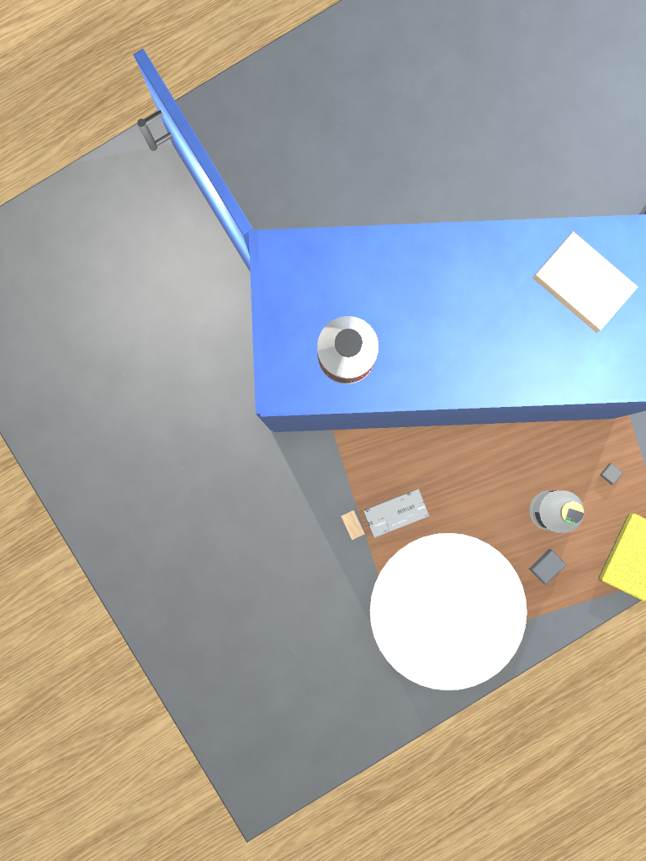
camera-to-spot at (x=385, y=227) distance - 1.95 m
camera-to-box seen at (x=395, y=513) distance - 2.42 m
camera-to-block seen at (x=352, y=525) distance - 2.44 m
camera-to-bottle seen at (x=347, y=350) distance - 1.77 m
camera-to-spot at (x=379, y=218) distance - 2.47 m
camera-to-spot at (x=406, y=425) distance - 2.38 m
